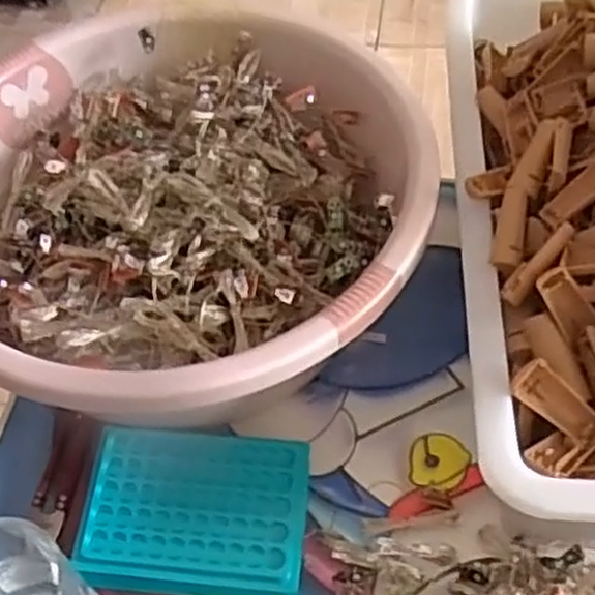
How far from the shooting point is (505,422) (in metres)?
0.40

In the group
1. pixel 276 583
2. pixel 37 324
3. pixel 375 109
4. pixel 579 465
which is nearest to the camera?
pixel 579 465

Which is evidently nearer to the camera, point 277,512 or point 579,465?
point 579,465

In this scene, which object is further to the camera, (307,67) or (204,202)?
(307,67)

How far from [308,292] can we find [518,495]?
0.18 meters

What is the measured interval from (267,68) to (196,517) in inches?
12.88

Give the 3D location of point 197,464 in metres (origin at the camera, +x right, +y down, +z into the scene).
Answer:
(-0.061, 0.101, 0.486)

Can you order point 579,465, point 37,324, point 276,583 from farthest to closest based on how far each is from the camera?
1. point 37,324
2. point 276,583
3. point 579,465

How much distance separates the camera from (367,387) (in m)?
0.55

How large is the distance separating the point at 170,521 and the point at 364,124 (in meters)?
0.30

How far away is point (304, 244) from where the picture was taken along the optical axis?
1.809ft

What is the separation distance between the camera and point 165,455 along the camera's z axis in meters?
0.49

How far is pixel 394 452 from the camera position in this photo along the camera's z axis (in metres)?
0.53

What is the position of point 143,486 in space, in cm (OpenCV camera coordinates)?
(-9.3, 11.4, 47.7)

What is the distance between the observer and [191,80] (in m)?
0.58

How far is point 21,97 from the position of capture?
1.938 ft

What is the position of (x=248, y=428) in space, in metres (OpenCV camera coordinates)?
(-0.032, 0.087, 0.534)

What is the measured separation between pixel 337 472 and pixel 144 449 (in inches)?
4.87

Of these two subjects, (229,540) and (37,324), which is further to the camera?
(37,324)

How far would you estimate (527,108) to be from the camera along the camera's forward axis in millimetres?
514

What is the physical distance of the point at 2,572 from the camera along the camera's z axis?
44.8cm

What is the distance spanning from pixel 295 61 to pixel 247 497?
314 millimetres

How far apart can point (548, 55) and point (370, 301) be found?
21.5cm
